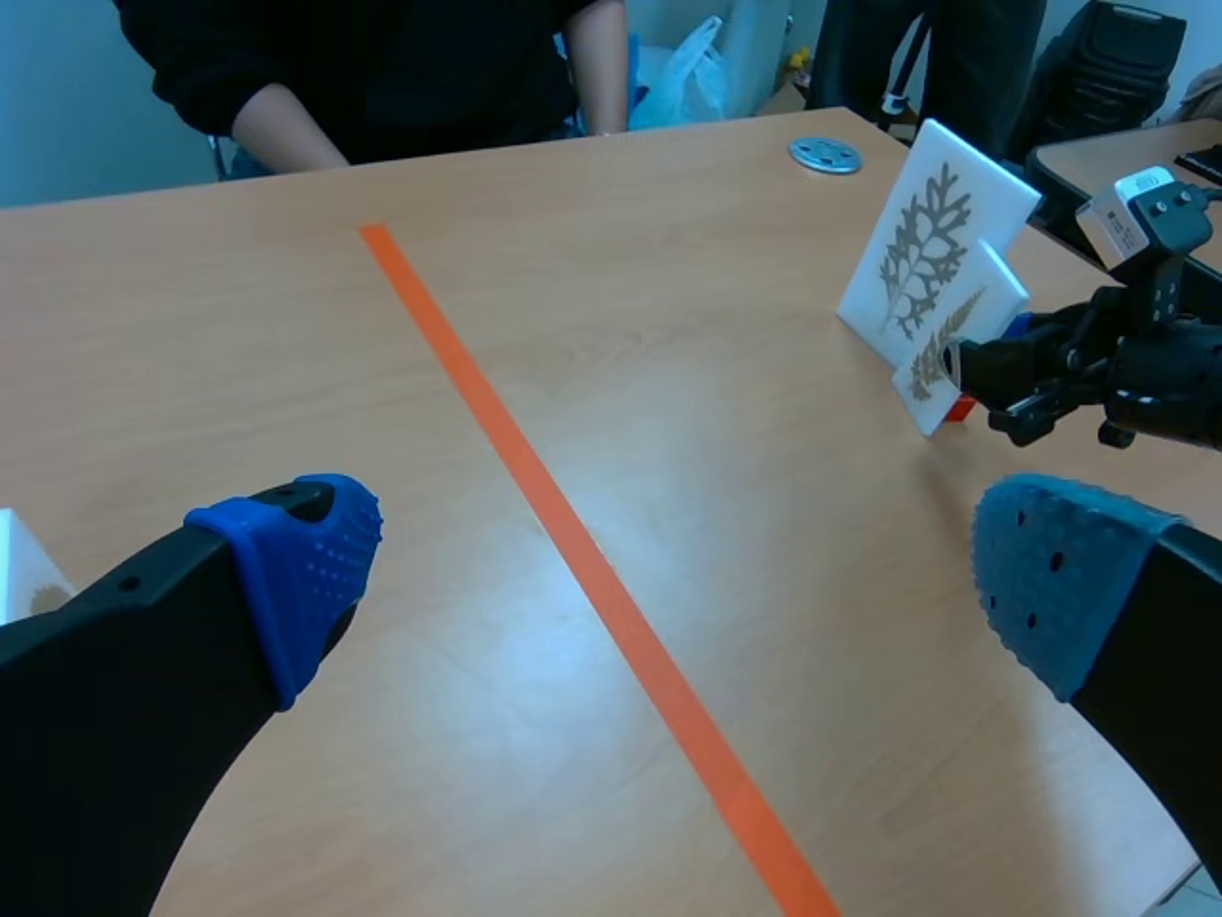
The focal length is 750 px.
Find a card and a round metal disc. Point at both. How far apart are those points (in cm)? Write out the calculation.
Card: pixel (951, 199), depth: about 45.9 cm
Round metal disc: pixel (825, 153), depth: about 73.2 cm
Difference across the image: about 14.5 cm
Depth difference = 73.2 - 45.9 = 27.3 cm
Straight-line distance = sqrt(difference across the image^2 + depth difference^2) = sqrt(14.5^2 + 27.3^2) = 30.9 cm
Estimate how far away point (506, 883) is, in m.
0.283
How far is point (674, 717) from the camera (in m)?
0.335
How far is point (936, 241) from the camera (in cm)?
47.6
